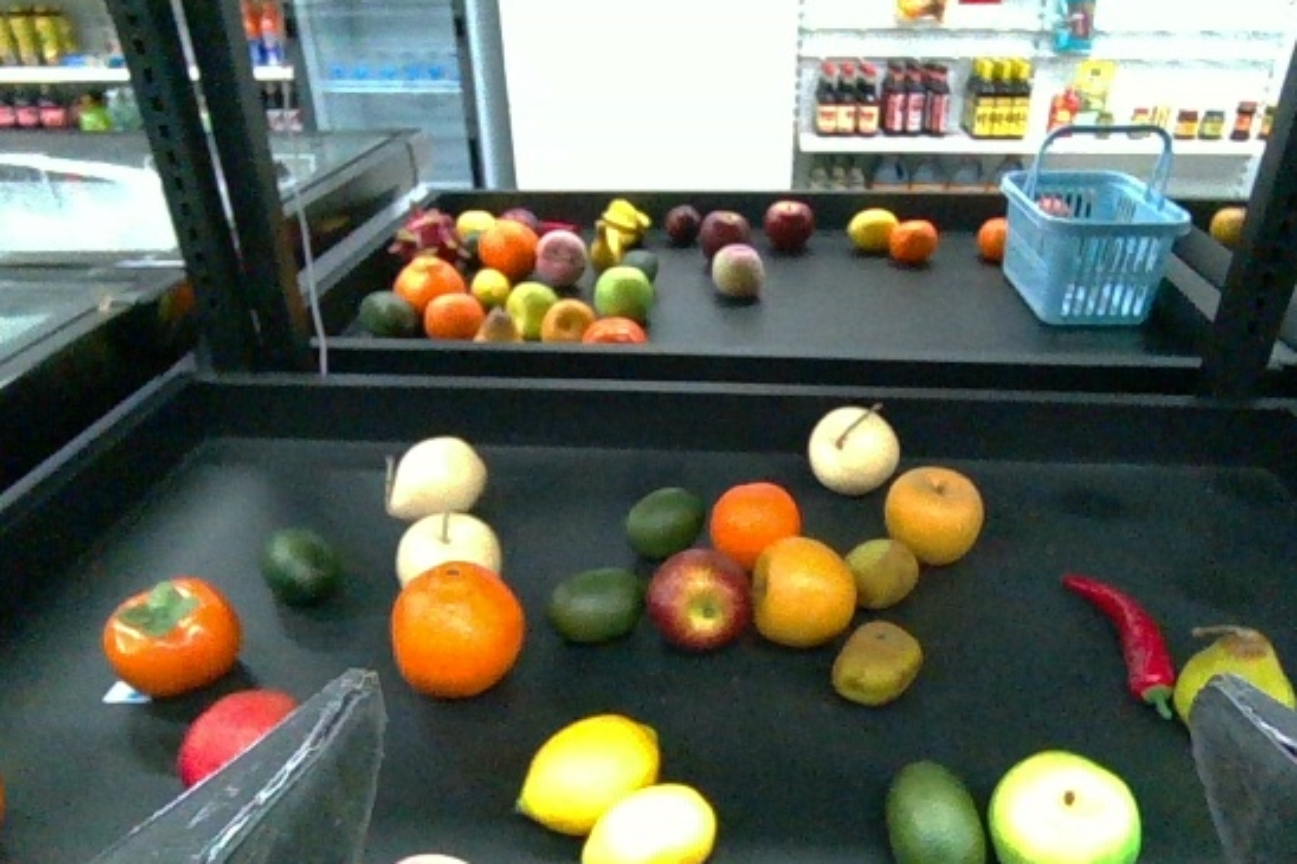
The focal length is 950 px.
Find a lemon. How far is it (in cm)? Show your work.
Pixel: (588, 770)
Edges: (527, 817), (645, 726)
Span in pixels = sqrt((645 - 527)^2 + (817 - 726)^2) = 149 px
Physical span ≈ 9.3 cm
Depth = focal length * physical span / span in pixels = 950 * 9.3 / 149 = 59.3 cm
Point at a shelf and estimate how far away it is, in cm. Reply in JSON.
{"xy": [1035, 545], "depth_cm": 87.2}
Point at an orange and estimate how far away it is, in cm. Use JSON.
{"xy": [457, 626], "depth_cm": 66.2}
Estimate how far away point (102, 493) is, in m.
0.886
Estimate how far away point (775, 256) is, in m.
1.645
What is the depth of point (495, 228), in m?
1.531
